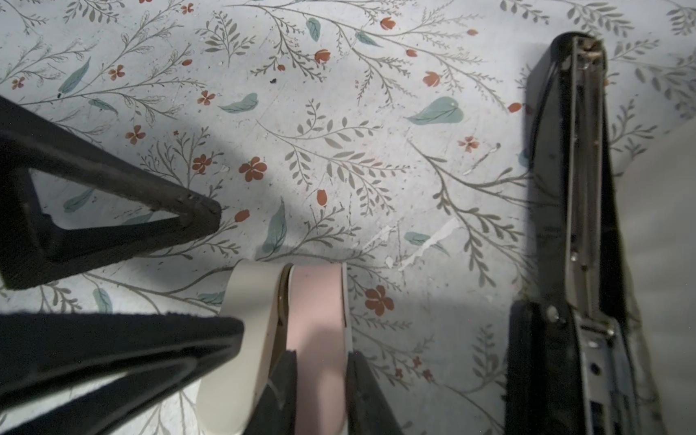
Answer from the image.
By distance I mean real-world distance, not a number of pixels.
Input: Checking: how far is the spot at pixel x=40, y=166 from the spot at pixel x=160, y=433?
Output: approx 12.6 cm
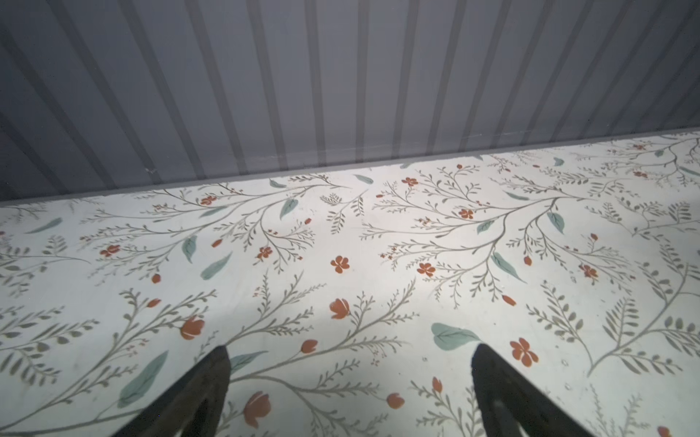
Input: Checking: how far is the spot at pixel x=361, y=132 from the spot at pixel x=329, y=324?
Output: approx 25.6 cm
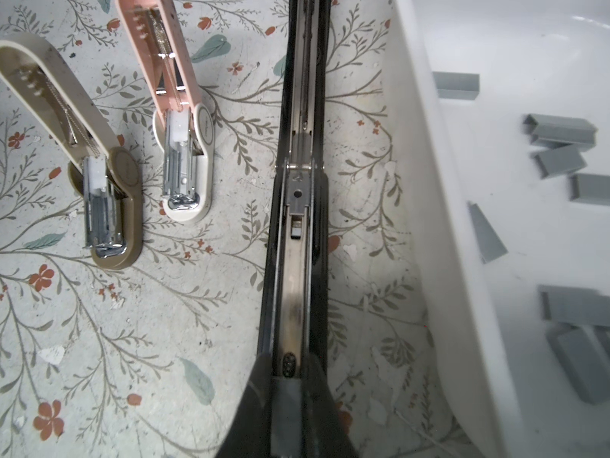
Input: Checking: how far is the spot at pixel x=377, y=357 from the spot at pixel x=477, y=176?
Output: approx 10.7 cm
